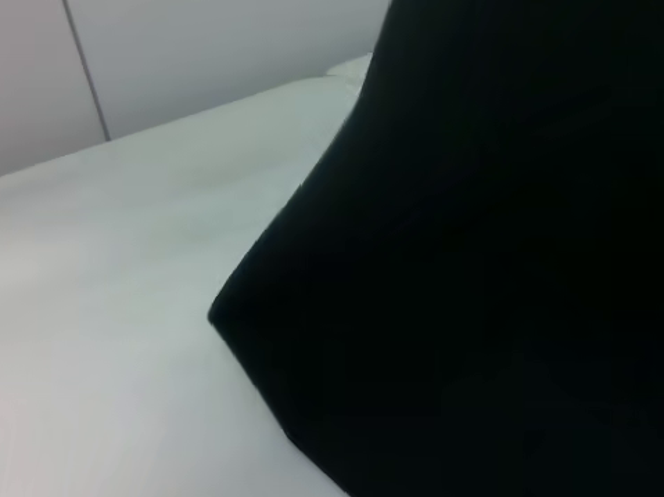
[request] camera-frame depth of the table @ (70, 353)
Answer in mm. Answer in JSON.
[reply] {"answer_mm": 400}
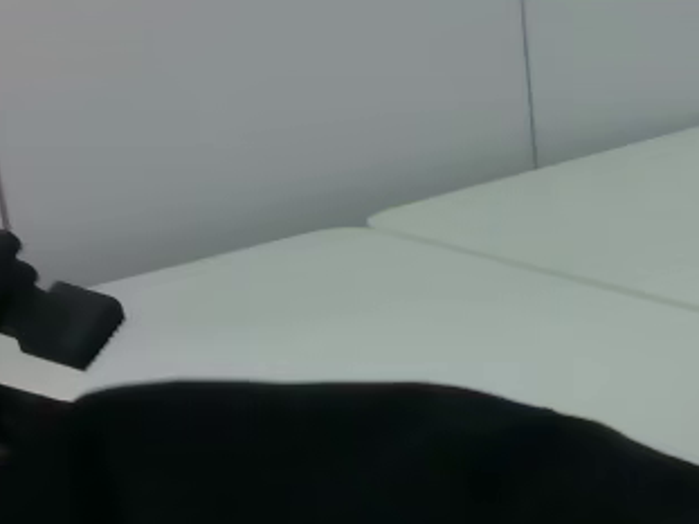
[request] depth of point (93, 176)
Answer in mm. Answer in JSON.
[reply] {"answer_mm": 850}
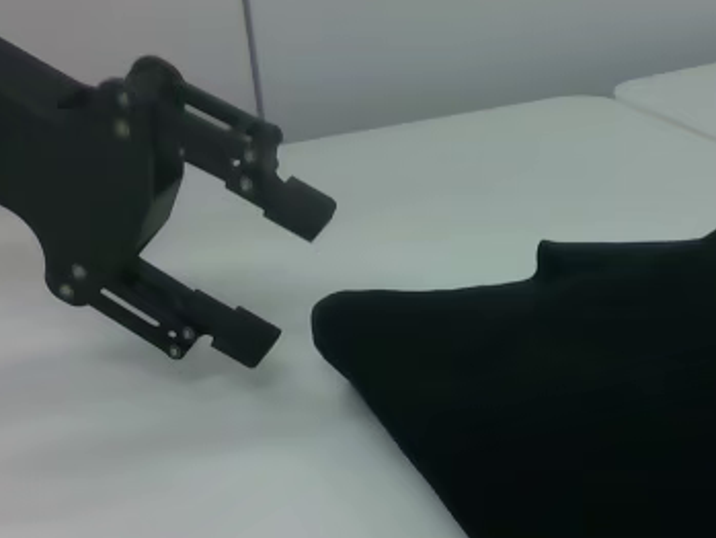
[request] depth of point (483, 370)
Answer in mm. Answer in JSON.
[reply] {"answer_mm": 430}
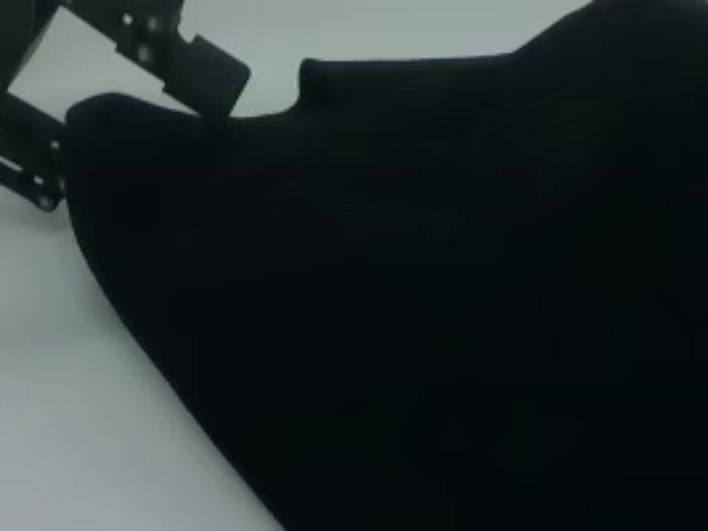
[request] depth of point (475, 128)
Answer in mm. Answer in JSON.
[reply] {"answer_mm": 480}
